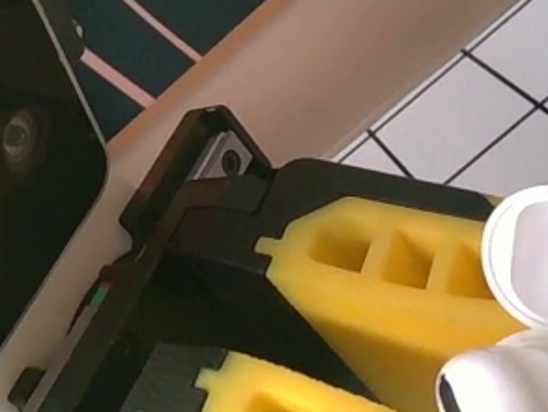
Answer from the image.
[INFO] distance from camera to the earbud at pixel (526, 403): 8.9 cm.
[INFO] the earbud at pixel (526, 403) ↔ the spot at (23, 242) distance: 6.9 cm.
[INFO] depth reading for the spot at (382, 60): 66.3 cm.
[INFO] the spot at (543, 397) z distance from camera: 8.9 cm.
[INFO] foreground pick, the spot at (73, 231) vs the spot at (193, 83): The spot at (73, 231).
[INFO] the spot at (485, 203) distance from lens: 12.1 cm.
